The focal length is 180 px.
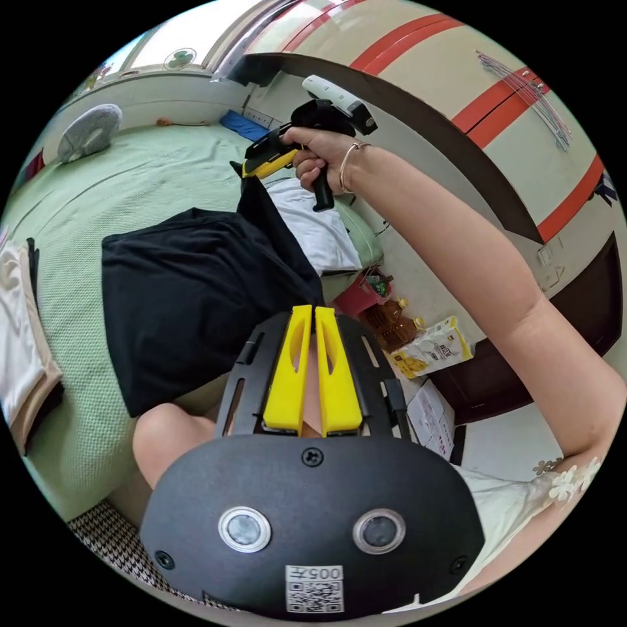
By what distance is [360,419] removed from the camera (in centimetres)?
6.4

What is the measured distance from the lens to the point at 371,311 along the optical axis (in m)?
1.537

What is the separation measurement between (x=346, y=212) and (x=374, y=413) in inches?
46.90

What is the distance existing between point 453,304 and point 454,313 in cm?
7.7

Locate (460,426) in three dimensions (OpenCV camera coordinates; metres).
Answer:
(2.068, 1.558, 1.860)

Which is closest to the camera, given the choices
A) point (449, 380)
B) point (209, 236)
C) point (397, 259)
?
point (209, 236)

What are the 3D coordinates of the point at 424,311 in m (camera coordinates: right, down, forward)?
(0.906, -0.055, 1.371)

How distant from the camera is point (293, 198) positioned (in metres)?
0.630

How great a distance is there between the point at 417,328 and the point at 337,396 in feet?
5.147

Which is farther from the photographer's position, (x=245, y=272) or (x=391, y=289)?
(x=391, y=289)

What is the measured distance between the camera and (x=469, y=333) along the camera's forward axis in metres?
1.215

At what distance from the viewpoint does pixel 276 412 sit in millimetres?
64

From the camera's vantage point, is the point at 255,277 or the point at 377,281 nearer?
the point at 255,277

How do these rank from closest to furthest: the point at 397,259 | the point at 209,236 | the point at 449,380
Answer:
the point at 209,236 → the point at 397,259 → the point at 449,380

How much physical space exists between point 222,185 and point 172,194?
21.5 centimetres

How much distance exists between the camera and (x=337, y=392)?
73 millimetres

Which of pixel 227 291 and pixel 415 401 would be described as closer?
pixel 227 291

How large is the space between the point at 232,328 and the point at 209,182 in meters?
0.655

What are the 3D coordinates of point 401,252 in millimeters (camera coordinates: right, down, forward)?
(652, -497, 1254)

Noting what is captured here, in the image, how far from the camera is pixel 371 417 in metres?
0.064

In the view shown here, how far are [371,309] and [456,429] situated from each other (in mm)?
2268

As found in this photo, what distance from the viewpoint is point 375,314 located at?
59.89 inches

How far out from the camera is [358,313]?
4.797 feet
